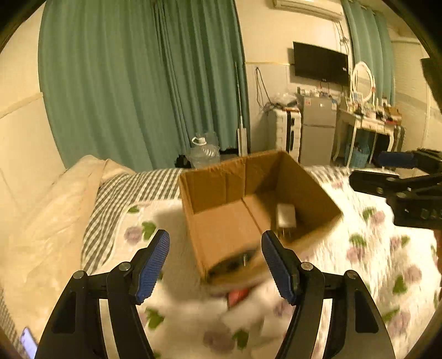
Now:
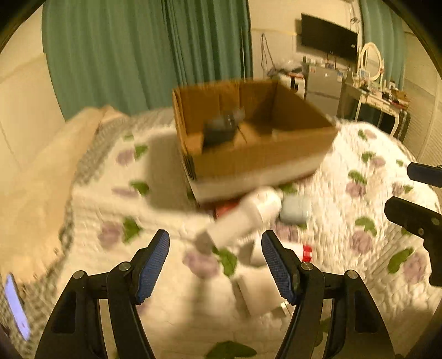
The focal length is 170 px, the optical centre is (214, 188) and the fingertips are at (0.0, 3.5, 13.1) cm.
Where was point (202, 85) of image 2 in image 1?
[208, 165]
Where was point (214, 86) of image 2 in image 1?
[220, 166]
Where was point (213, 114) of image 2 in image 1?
[219, 192]
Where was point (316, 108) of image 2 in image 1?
[323, 186]
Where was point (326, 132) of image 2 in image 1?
[332, 222]
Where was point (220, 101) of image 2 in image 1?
[227, 181]
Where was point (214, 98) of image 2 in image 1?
[220, 178]
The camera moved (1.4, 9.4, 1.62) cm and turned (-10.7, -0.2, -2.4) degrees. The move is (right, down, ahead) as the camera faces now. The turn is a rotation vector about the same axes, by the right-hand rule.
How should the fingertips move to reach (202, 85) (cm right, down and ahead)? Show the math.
Same point in image 1: (208, 165)
Lens distortion: too large to triangulate
Estimated depth ≈ 27.0 cm
Right of the camera ≈ -2.2 cm
Down from the camera ≈ -19.0 cm
From the fingertips = (right, down, depth) - fingertips = (-2.2, -19.0, 27.0) - (0.0, 3.5, 13.1) = (-2.2, -22.5, 13.9) cm
Would the fingertips close on that exact spot? no
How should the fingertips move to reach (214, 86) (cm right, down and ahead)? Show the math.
Same point in image 1: (220, 166)
Lens distortion: too large to triangulate
Estimated depth ≈ 27.5 cm
Right of the camera ≈ 0.0 cm
Down from the camera ≈ -19.0 cm
From the fingertips = (right, down, depth) - fingertips = (0.0, -19.0, 27.5) - (0.0, 3.5, 13.1) = (0.0, -22.5, 14.4) cm
Would the fingertips close on that exact spot? no
